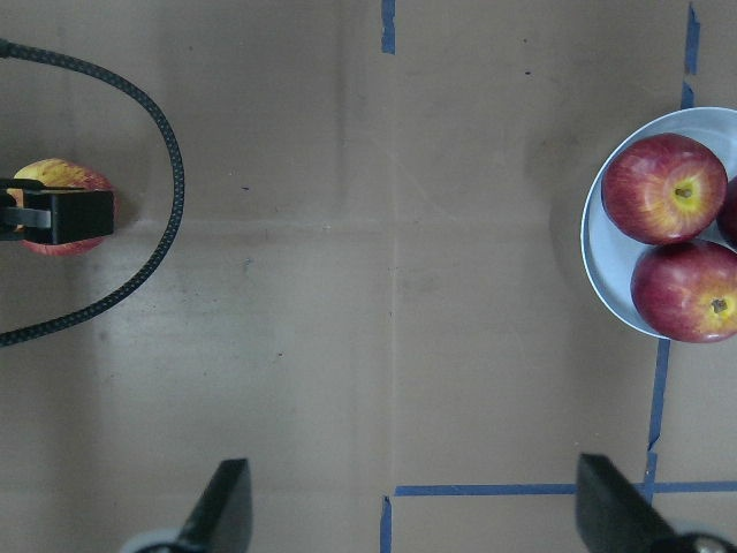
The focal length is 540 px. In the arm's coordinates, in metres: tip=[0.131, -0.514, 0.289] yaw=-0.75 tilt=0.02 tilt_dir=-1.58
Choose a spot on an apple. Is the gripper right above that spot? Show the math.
Apple: pixel (663, 187)
Where the gripper would land: (383, 306)
Gap right in the image ~ 0.189 m
Gap up in the image ~ 0.090 m
Image right, in the arm's axes = (cos(yaw), sin(yaw)) = (cos(-0.75), sin(-0.75)) = (0.732, -0.682)
Image up, in the arm's axes = (-sin(yaw), cos(yaw)) = (0.682, 0.732)
Move = gap right * image right + gap up * image up = 0.189 * (0.732, -0.682) + 0.090 * (0.682, 0.732) = (0.200, -0.063) m
New position = tip + move = (0.131, -0.514) + (0.200, -0.063) = (0.331, -0.577) m
Length of the move = sqrt(0.200**2 + (-0.063)**2) = 0.210 m
Lined up (within 0.02 m)? 0.210 >= 0.02, so no
